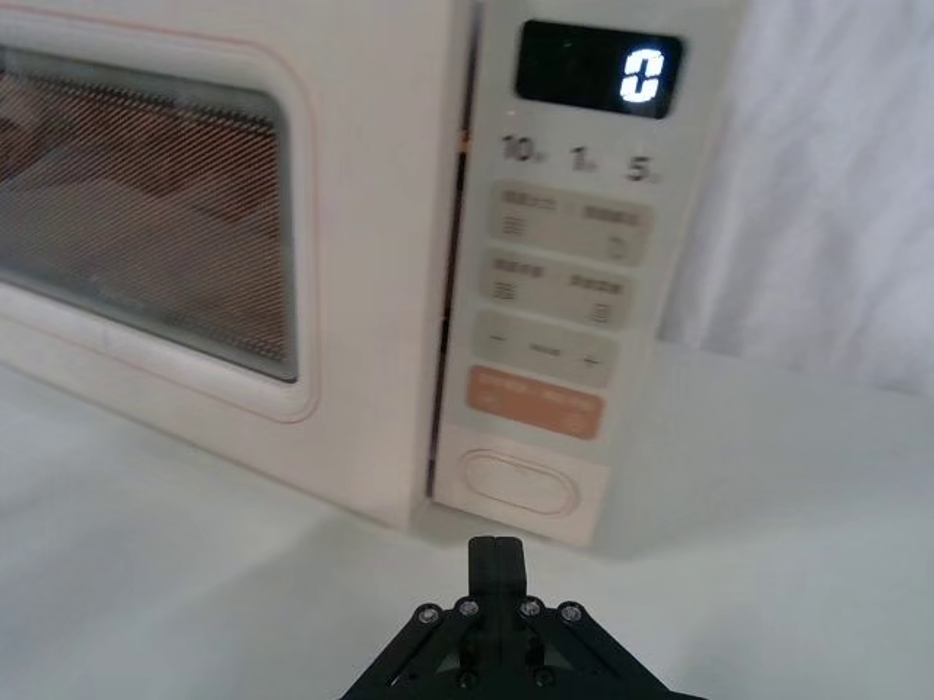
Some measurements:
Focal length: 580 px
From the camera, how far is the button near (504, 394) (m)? 0.249 m.
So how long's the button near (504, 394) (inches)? 2.3 in.
